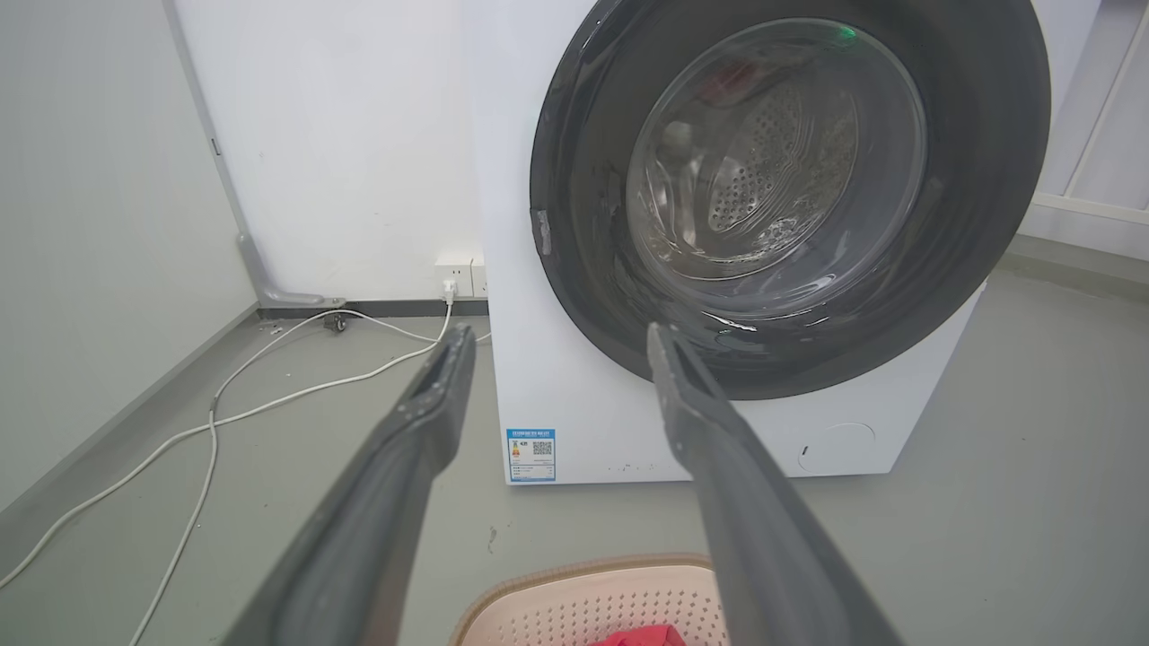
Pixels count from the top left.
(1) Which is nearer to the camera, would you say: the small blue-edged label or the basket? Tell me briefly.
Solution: The basket is closest.
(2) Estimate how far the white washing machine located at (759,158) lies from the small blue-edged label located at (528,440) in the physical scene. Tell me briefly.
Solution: Roughly 48.2 cm in a straight line.
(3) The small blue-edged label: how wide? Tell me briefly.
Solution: 6.8 cm, roughly.
